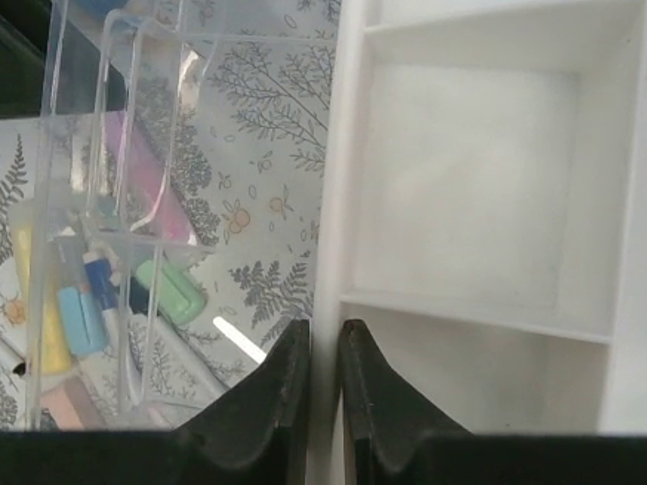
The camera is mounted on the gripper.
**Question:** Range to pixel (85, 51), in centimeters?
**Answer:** Pixel (85, 51) lies at roughly 40.0 cm from the camera.

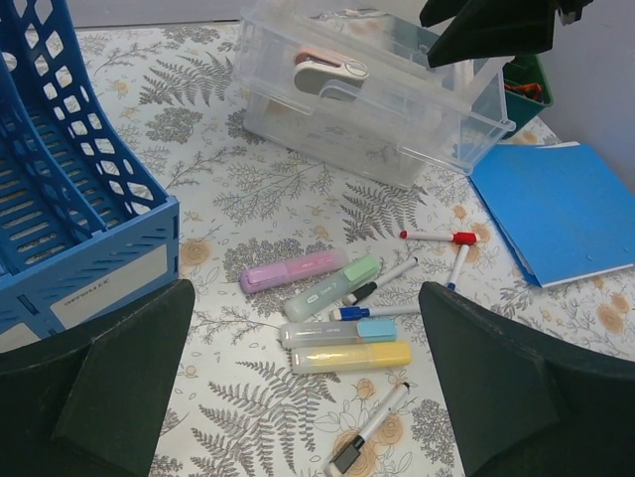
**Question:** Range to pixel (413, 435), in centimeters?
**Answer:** Pixel (413, 435) lies at roughly 35.9 cm from the camera.

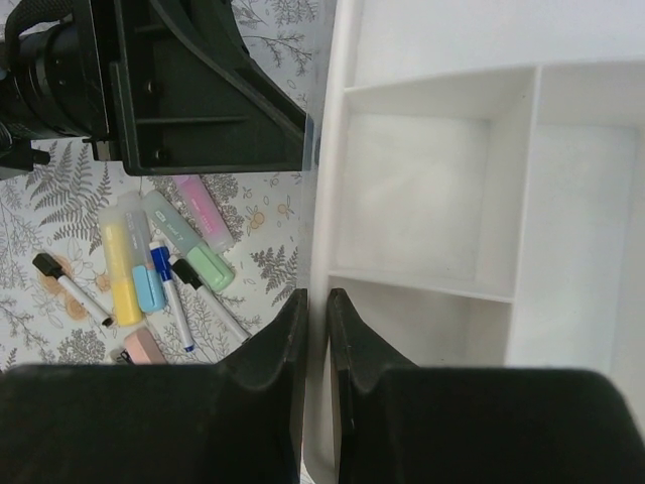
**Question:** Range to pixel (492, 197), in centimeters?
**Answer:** Pixel (492, 197) lies at roughly 14.7 cm from the camera.

